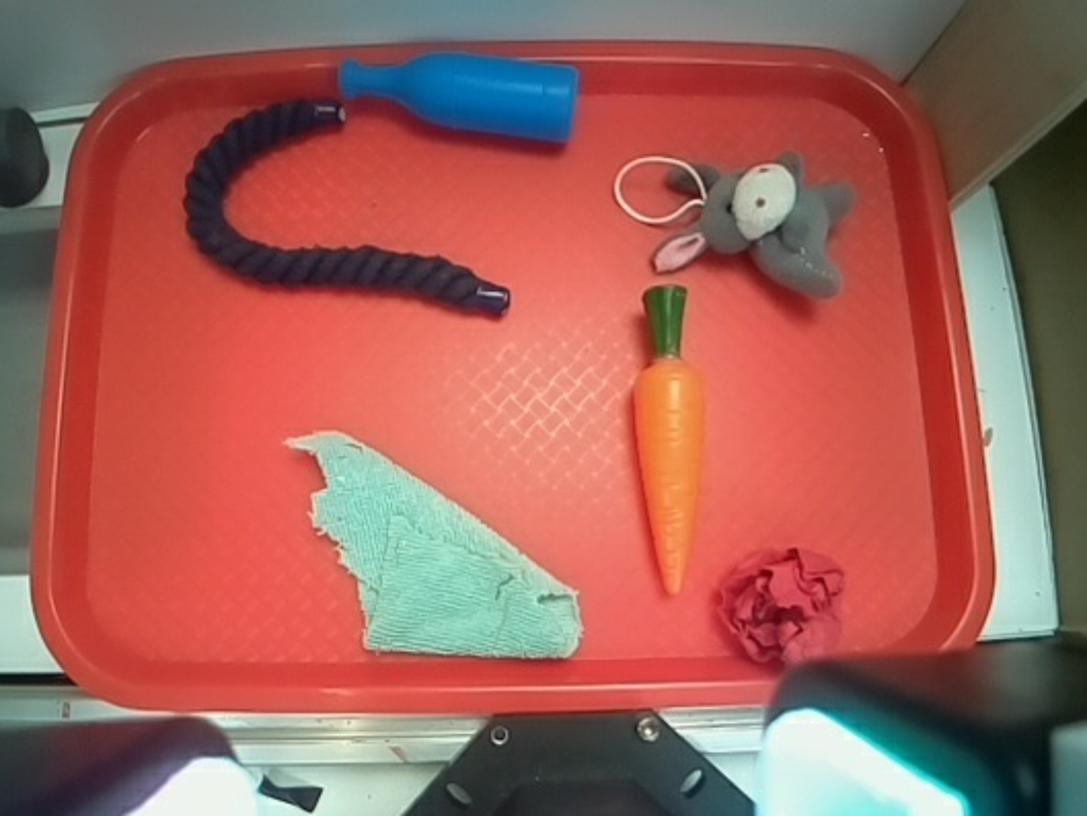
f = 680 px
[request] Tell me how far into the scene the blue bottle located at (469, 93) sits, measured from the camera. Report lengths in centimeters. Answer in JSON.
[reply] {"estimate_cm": 29.3}
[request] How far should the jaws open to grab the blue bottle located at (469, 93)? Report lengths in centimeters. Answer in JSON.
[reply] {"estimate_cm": 3.3}
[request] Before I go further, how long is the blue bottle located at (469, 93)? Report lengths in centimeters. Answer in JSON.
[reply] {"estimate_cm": 10.9}
